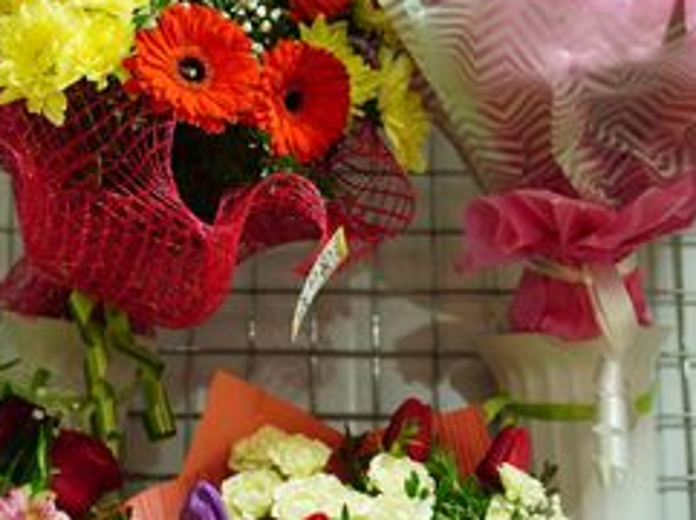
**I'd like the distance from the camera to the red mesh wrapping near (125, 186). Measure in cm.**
141.3 centimeters

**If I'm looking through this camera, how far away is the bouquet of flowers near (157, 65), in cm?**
138.3 centimeters

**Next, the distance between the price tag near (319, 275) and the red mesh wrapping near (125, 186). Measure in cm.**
14.4 centimeters

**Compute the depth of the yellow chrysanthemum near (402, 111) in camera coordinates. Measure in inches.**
58.8 inches

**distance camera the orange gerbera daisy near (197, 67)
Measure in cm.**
139.6 centimeters

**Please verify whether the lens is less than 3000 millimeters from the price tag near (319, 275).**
Yes

